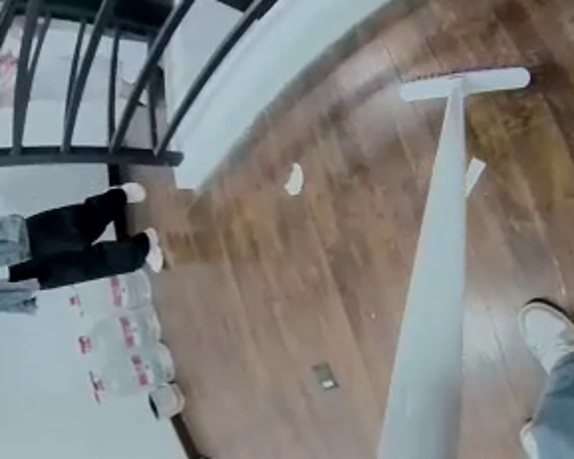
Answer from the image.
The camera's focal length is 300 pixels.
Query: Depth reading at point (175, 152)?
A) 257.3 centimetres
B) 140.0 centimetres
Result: B
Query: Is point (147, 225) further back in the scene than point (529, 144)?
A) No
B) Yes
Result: B
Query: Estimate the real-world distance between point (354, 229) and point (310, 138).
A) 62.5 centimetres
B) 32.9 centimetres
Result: B
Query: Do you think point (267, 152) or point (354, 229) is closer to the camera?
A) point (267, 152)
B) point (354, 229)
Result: B
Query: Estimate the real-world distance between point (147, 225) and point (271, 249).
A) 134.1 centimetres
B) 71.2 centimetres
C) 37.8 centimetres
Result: A
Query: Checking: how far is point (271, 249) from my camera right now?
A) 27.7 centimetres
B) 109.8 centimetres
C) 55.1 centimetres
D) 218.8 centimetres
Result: B
